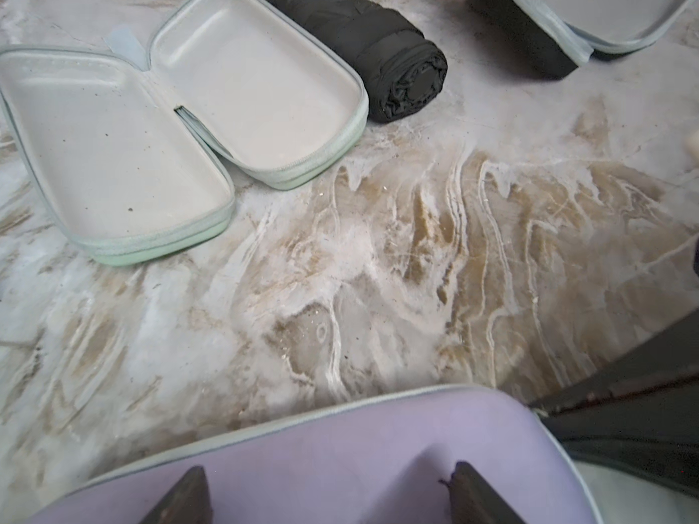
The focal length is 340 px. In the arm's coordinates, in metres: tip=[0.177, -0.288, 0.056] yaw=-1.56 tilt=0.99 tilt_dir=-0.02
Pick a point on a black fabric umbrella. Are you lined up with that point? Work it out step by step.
Black fabric umbrella: pixel (399, 63)
Spot straight below the gripper: (331, 481)
Offset right in the picture ≈ 0.041 m
Offset up in the picture ≈ 0.212 m
Picture right, in the arm's axes = (cos(yaw), sin(yaw)) = (cos(-1.56), sin(-1.56)) = (0.011, -1.000)
Picture up, in the arm's axes = (-sin(yaw), cos(yaw)) = (1.000, 0.011)
Move = offset right * picture right + offset up * picture up = 0.041 * (0.011, -1.000) + 0.212 * (1.000, 0.011) = (0.212, -0.039) m
Target = tip + move = (0.177, -0.288) + (0.212, -0.039) = (0.389, -0.327) m
Length of the move = sqrt(0.212^2 + (-0.039)^2) = 0.216 m
Lined up (within 0.02 m)? 0.216 >= 0.02, so no
